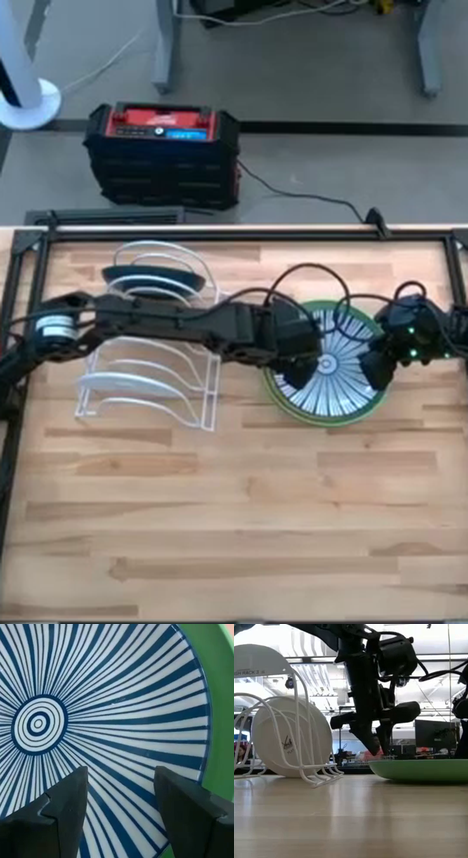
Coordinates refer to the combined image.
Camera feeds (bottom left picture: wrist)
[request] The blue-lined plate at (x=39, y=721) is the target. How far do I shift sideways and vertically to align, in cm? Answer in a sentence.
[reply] Move 6.1 centimetres left and 1.4 centimetres up.
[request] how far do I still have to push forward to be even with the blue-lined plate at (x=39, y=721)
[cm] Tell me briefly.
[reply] About 5.3 centimetres.
